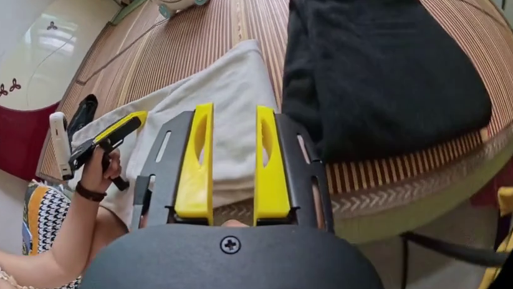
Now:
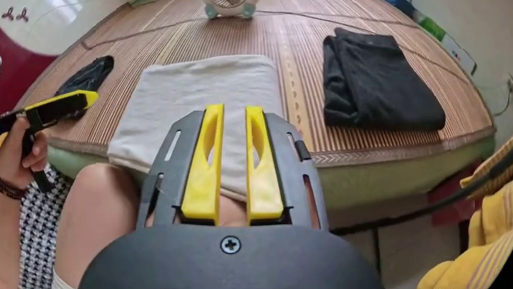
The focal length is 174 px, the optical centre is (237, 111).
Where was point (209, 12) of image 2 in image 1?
[164, 13]
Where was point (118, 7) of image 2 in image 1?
[101, 31]
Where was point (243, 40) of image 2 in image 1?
[195, 37]
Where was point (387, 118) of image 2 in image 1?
[386, 142]
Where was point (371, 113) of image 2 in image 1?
[349, 141]
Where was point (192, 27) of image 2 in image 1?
[152, 36]
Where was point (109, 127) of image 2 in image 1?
hidden
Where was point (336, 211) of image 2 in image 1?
hidden
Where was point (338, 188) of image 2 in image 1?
hidden
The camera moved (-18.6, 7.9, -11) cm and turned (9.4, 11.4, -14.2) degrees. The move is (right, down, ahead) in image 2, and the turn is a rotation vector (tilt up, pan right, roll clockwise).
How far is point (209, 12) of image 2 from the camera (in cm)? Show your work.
Match in image 1: (164, 13)
Lens distortion: too large to triangulate
Depth ~ 70.1 cm
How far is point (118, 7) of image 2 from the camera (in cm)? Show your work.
Match in image 1: (101, 31)
Lens distortion: too large to triangulate
Depth ~ 112.4 cm
